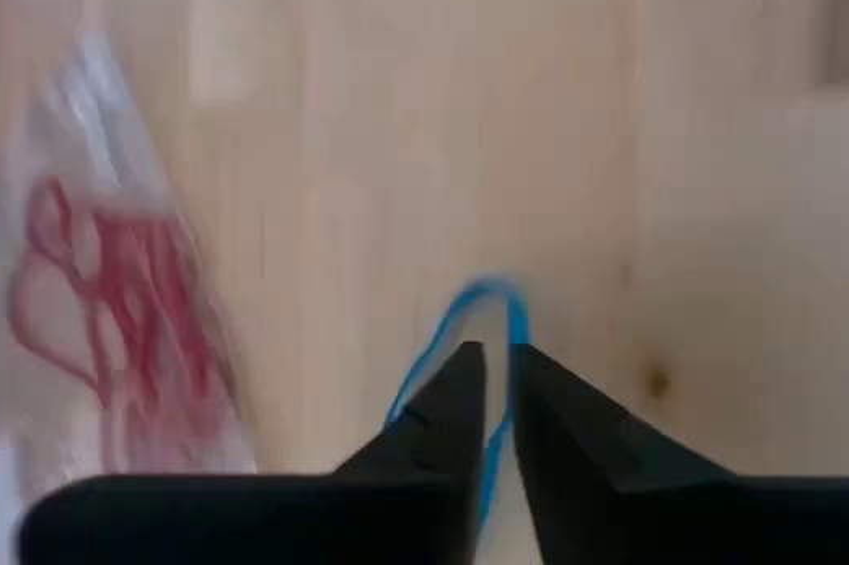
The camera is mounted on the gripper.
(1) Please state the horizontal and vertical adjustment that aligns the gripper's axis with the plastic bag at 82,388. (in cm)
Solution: 13.9 left; 4.2 down
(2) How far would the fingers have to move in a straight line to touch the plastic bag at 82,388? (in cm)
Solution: 15.7
